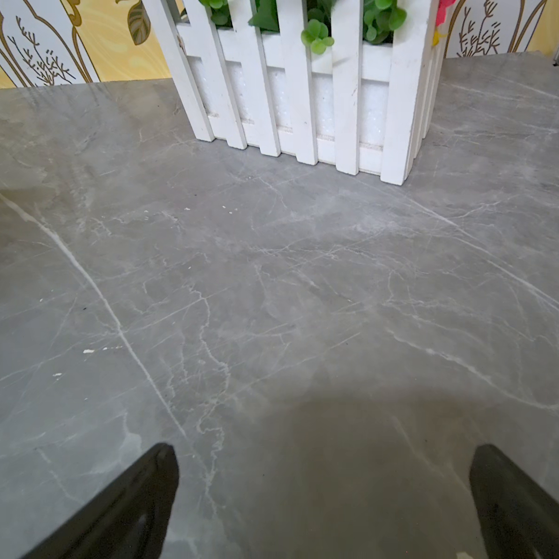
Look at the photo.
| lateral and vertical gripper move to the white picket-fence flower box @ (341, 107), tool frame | right 1.4 cm; up 9.1 cm |
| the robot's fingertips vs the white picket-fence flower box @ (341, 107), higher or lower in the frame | lower |
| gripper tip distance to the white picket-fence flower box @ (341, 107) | 20.7 cm |
